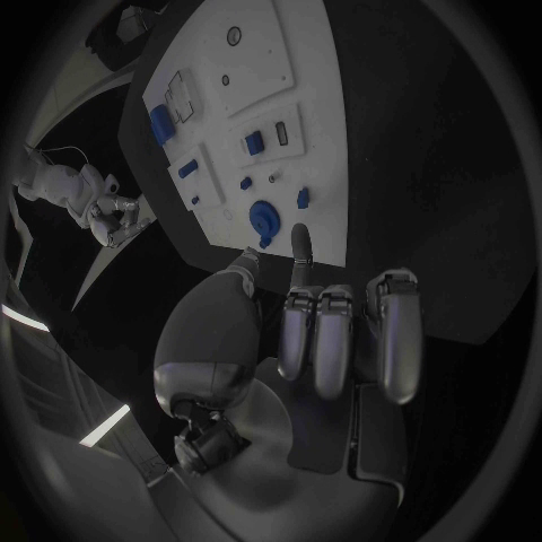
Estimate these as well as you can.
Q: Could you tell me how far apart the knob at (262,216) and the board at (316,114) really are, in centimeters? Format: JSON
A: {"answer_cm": 15}
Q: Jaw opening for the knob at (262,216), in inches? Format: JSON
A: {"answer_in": 2}
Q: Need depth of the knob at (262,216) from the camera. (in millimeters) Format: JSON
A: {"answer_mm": 255}
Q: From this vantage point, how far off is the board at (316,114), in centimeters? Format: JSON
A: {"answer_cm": 13}
